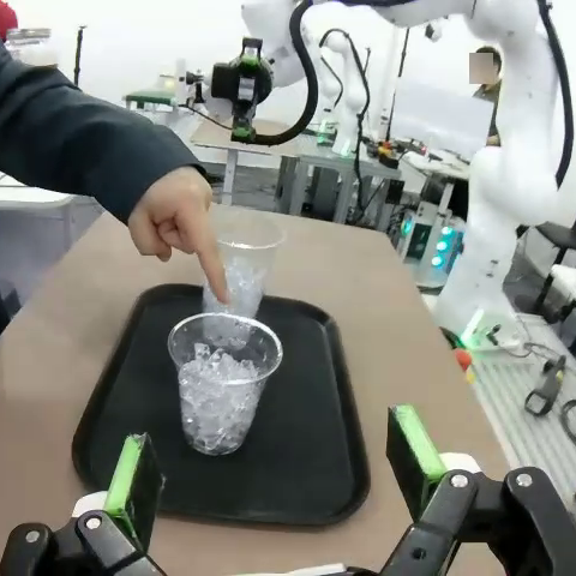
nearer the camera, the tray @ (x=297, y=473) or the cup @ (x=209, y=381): The cup
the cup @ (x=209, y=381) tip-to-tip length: 11.8 cm
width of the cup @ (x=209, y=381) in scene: 7.6 cm
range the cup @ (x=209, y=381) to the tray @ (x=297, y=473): 13.4 cm
